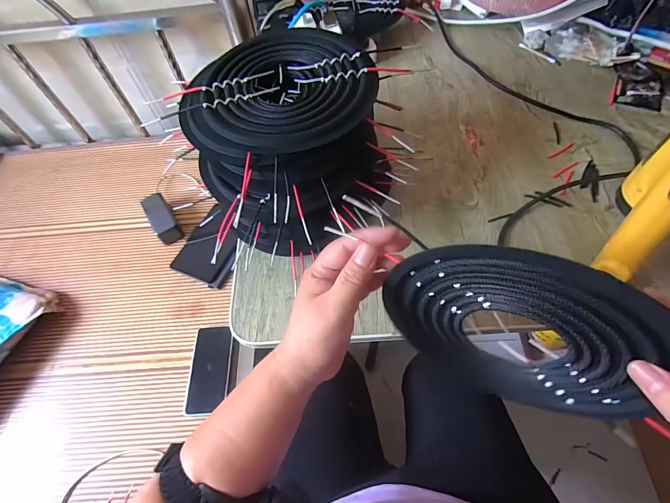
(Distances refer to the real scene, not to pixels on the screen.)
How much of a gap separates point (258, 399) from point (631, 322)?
228mm

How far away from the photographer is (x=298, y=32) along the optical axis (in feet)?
1.267

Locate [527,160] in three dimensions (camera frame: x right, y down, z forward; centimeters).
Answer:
(26.0, -12.3, 47.3)

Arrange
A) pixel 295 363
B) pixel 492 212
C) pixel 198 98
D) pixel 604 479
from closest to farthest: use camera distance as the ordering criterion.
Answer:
pixel 295 363 < pixel 198 98 < pixel 492 212 < pixel 604 479

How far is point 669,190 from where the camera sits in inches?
12.70

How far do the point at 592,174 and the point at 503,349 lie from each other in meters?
0.326

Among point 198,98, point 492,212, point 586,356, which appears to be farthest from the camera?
point 492,212

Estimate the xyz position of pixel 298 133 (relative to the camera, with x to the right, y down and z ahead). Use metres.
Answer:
(-0.033, -0.107, 0.318)

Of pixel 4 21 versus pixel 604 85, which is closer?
pixel 604 85

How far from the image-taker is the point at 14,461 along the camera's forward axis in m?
0.655

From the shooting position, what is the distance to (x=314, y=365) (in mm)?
255

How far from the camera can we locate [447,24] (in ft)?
2.106

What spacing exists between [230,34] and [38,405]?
2.835 feet

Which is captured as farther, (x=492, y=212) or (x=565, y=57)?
(x=565, y=57)

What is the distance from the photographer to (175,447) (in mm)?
255

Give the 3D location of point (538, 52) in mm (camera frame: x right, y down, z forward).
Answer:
(338, -329, 580)

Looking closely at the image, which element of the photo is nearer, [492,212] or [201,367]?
[492,212]

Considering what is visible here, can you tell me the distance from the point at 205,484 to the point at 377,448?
357mm

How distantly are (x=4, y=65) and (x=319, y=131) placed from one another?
43.38 inches

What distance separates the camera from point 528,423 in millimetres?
911

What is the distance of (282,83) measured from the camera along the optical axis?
356 mm

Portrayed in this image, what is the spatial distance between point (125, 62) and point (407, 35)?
74.1 centimetres

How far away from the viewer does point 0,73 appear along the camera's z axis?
939mm
